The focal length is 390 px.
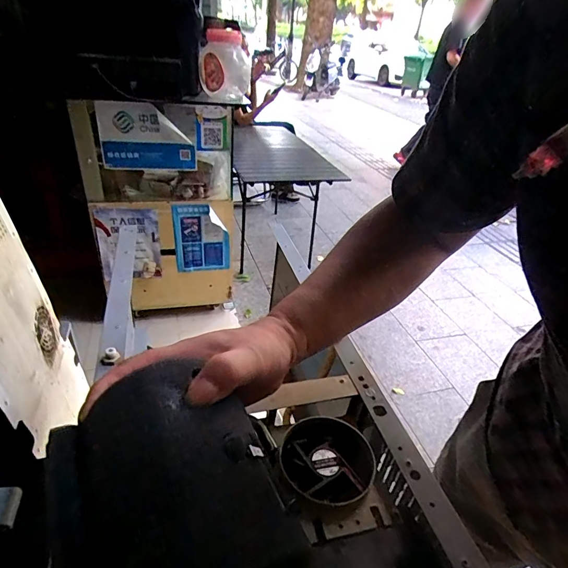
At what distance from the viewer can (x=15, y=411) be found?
0.66 meters

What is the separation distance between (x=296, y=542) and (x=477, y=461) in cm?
38.1

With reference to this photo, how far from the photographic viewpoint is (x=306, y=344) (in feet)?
1.17

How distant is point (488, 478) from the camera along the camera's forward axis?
1.804 feet

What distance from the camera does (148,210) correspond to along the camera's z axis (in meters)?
1.34

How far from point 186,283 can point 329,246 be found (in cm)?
134.3

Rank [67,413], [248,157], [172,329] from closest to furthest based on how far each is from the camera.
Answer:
[67,413] → [172,329] → [248,157]

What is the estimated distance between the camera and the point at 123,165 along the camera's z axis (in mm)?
1278

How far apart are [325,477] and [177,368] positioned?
0.20 meters

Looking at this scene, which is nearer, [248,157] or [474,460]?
[474,460]

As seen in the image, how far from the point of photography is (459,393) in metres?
1.60

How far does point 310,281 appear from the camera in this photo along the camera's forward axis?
0.39 m

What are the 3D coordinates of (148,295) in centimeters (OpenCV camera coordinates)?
(-53.4, 4.6, 151.8)

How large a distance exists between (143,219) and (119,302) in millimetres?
893

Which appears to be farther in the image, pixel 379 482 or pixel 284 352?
pixel 379 482

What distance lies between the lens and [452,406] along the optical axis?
153.0cm

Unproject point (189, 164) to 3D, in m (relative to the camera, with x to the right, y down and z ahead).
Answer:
(-0.324, -0.411, 1.326)

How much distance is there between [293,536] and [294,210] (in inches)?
106.12

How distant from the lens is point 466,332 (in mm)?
1958

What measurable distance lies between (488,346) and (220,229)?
1.41 metres

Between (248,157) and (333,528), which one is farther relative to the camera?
(248,157)

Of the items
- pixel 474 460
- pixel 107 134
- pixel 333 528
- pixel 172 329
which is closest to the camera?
pixel 333 528

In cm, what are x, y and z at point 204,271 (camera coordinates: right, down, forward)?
(-31.6, -4.9, 154.5)
